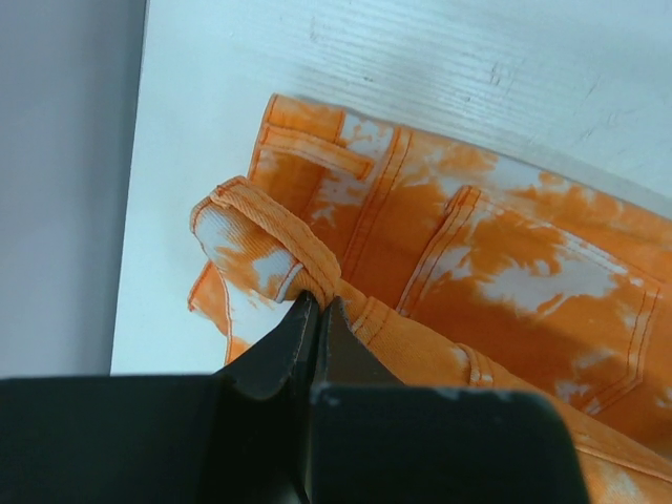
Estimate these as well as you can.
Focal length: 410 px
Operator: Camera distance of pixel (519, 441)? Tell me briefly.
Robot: The camera is 1.2 inches from pixel (519, 441).
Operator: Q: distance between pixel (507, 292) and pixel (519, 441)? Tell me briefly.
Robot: Around 9.4 inches.
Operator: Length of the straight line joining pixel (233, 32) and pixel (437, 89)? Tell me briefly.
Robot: It's about 4.8 inches.
